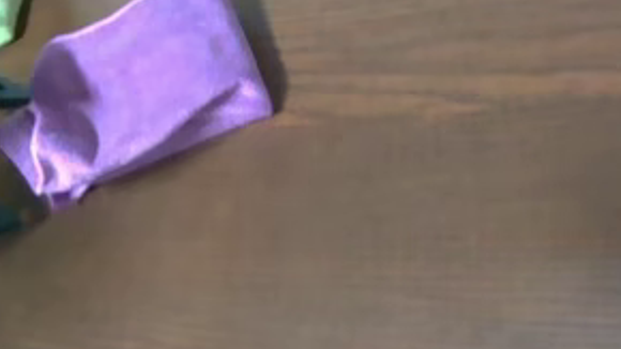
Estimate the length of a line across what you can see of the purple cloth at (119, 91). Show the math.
True span ≈ 16.4 cm
Edge pixels: (1, 144), (243, 36)
Span in the image = √((243 - 1)² + (144 - 36)²) = 265 px
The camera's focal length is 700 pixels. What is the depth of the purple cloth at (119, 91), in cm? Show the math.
Distance from the camera = focal length × true span / span in the image = 700 × 16.4 / 265 = 43.3 cm
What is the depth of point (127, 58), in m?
0.437
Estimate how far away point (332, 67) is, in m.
0.435
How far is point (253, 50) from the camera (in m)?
0.471
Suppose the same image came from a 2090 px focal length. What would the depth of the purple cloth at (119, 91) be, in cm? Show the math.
Distance from the camera = focal length × true span / span in the image = 2090 × 16.4 / 265 = 129.3 cm
